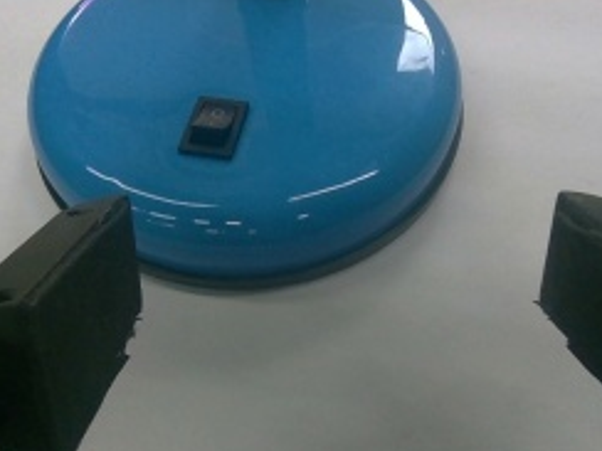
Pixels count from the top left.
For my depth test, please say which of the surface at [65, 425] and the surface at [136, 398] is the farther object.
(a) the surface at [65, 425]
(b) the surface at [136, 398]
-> b
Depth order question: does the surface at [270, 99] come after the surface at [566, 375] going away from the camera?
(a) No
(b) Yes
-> b
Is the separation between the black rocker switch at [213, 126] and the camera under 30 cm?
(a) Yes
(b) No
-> a
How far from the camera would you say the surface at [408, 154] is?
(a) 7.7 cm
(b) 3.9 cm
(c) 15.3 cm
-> c
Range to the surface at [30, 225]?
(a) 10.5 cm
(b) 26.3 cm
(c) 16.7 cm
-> c
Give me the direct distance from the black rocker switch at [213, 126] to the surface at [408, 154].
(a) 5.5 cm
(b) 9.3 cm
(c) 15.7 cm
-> a
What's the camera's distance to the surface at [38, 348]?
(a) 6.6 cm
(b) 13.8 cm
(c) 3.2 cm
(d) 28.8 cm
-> a
